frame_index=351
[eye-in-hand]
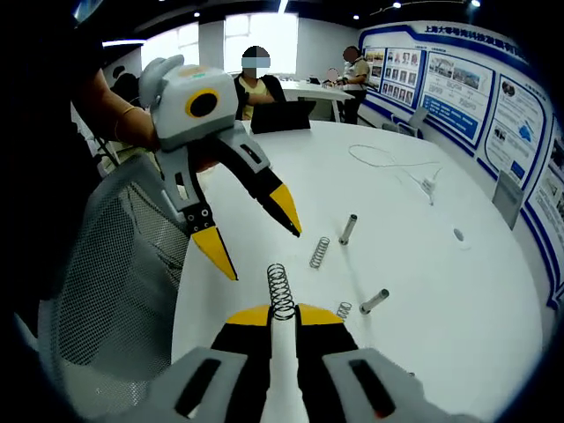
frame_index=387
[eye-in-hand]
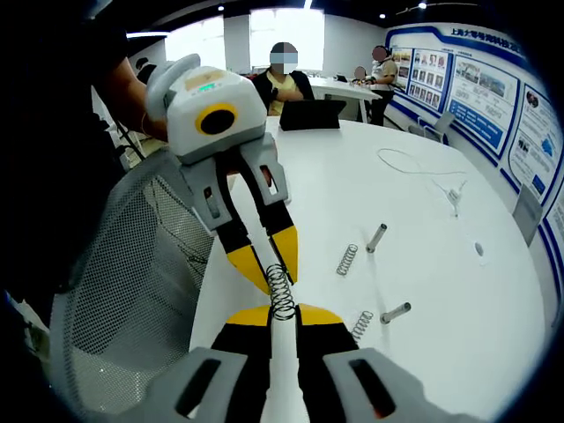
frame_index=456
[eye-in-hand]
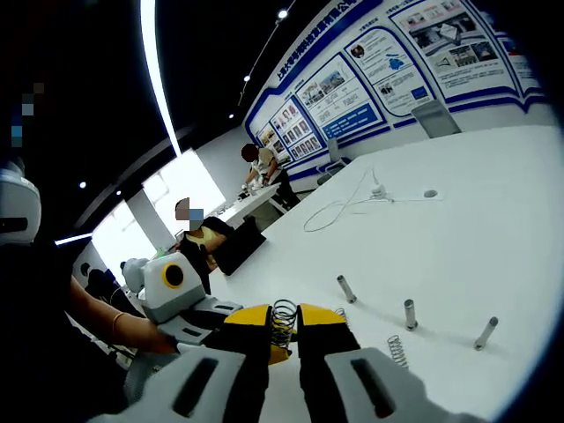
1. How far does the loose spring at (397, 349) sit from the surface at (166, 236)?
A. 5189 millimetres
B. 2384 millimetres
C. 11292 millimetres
A
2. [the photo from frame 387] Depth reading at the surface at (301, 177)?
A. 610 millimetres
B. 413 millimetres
B
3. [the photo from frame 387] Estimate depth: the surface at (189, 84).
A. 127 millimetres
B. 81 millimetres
B
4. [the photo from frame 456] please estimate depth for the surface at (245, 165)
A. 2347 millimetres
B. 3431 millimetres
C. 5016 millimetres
C
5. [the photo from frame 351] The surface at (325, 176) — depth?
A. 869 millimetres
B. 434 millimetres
B
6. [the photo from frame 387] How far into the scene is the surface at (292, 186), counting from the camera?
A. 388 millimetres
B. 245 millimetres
A
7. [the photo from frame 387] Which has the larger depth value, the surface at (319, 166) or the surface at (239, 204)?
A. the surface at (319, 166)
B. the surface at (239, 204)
A
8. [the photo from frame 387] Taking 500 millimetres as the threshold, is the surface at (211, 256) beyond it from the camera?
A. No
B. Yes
A
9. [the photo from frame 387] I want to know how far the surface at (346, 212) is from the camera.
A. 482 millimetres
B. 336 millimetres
B
